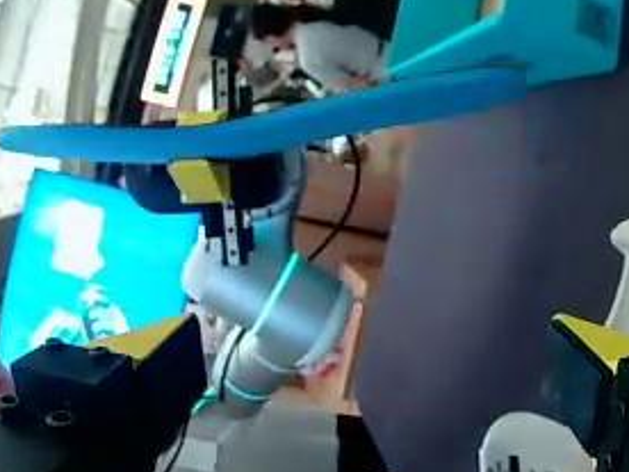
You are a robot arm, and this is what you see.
Pixel (402, 318): more than 200 cm from the lens or not?
=> Nope
How far is it from pixel (402, 318) over to pixel (117, 42)? No need to be exact. Tell me briefly.
=> ~661 cm
Less than 16 cm from the camera: is that where pixel (206, 199) is?
=> Nope
